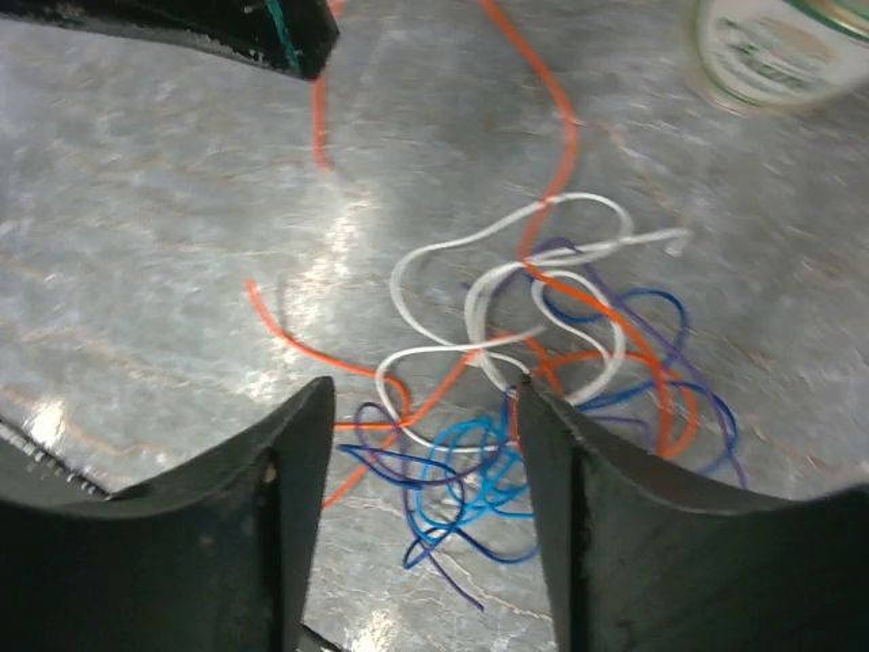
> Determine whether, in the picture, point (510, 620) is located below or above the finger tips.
Below
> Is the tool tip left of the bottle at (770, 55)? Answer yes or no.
Yes
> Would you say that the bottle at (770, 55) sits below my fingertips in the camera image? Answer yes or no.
No
